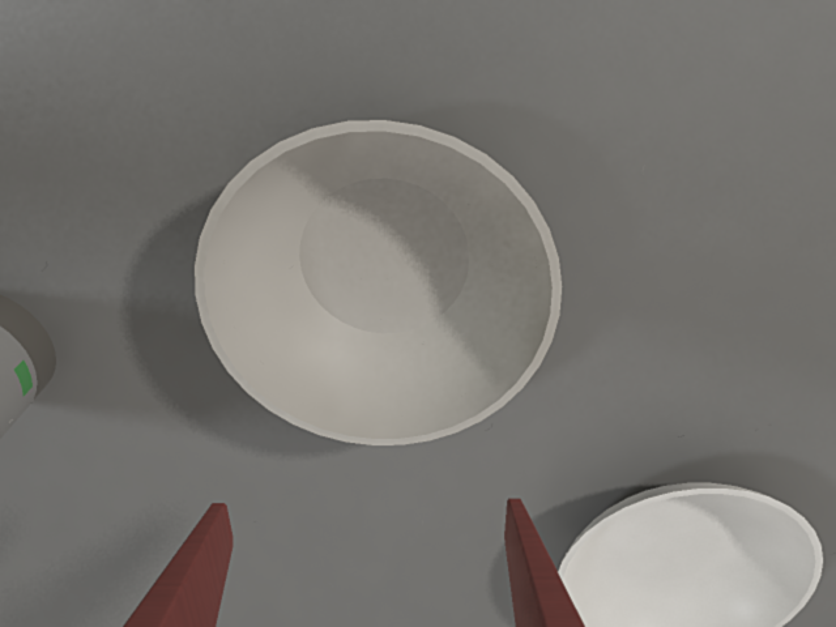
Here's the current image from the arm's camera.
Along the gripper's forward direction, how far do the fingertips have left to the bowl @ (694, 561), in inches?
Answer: Around 4.4 in forward.
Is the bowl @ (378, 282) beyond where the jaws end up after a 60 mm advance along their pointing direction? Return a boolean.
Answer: true
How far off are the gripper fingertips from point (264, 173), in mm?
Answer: Looks like 108 mm.
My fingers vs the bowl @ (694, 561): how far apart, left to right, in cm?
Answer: About 14.5 cm to the right.
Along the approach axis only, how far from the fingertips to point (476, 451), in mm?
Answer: 117 mm more.
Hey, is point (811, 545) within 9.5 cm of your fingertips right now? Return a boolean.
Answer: false
